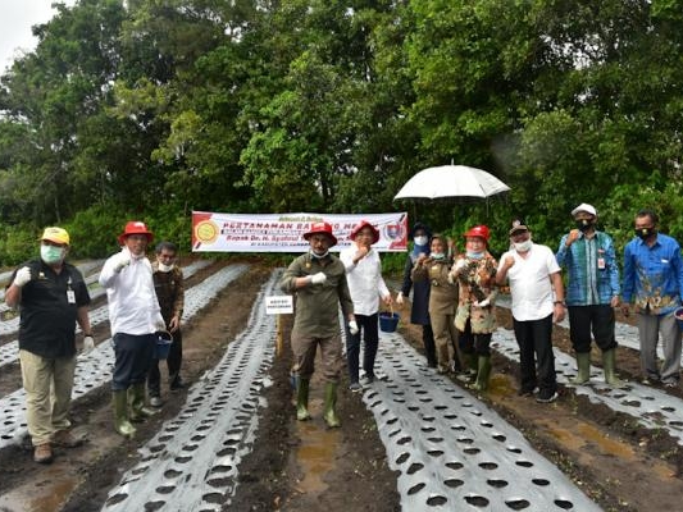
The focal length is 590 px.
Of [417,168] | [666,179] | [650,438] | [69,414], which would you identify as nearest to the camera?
[650,438]

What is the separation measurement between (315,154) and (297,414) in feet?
47.4

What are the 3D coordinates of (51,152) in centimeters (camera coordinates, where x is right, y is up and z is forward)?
(-1323, 471, 2721)

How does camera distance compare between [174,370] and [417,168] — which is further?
[417,168]

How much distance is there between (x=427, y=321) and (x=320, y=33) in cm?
1545

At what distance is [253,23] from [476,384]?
20.1 metres

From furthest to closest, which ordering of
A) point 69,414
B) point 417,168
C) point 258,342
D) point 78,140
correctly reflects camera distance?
point 78,140 > point 417,168 > point 258,342 > point 69,414

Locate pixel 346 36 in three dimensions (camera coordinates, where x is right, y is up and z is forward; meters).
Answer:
(0.17, 7.05, 19.01)

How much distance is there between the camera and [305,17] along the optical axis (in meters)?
20.1

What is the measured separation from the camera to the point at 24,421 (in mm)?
4901

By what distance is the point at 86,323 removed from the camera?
471 centimetres

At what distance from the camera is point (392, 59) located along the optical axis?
15.4 m

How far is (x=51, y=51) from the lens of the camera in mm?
27005

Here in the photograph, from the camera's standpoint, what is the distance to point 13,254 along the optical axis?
26928 mm

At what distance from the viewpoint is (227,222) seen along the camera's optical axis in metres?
13.4

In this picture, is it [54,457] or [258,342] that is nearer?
[54,457]

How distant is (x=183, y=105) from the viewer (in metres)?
22.0

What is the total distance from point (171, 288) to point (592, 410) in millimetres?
3872

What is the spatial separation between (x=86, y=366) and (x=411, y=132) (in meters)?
11.1

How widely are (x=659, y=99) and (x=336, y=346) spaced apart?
897 centimetres

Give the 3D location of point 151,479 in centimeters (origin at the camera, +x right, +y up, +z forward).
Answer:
(-113, -133, 355)

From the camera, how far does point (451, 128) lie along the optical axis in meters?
13.4

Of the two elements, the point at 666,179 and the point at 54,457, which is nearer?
the point at 54,457
